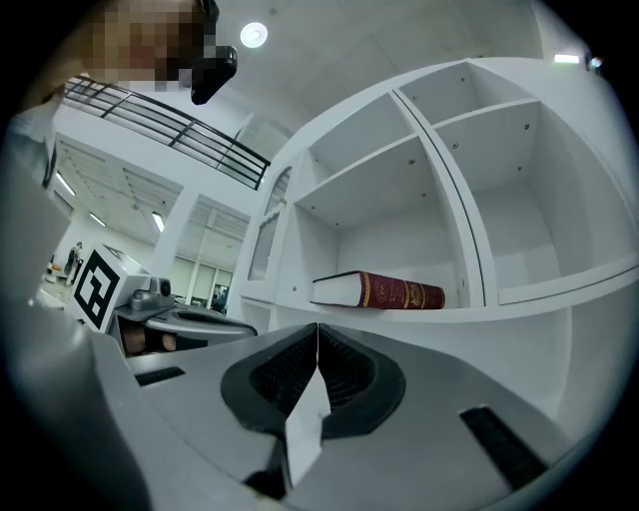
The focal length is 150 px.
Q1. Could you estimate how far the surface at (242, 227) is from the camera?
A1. Roughly 2.61 metres.

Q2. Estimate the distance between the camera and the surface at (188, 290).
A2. Roughly 4.08 metres.

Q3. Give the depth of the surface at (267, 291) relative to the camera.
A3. Roughly 0.40 metres.

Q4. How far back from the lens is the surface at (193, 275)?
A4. Roughly 4.30 metres.

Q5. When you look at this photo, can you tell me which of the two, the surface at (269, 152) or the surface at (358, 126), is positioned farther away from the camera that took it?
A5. The surface at (269, 152).

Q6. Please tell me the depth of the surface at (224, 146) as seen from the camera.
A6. Roughly 2.07 metres.

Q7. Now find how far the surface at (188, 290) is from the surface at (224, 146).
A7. Roughly 4.65 metres.

